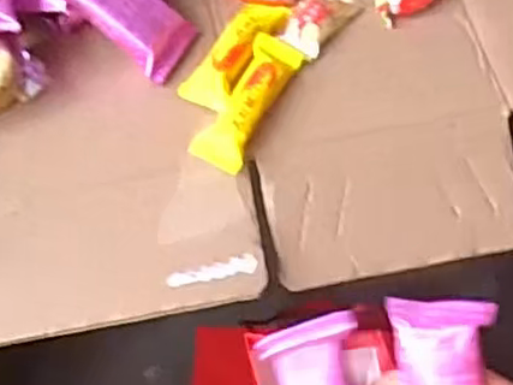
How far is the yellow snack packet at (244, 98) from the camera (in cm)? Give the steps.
Edge pixels: (284, 40), (210, 165)
Actual size ≈ 7.6 cm
Size in the image = √((284 - 210)² + (165 - 40)²) = 145 px
Focal length ≈ 790 px
Distance from the camera = focal length · actual size / size in the image = 790 · 7.6 / 145 = 41.4 cm
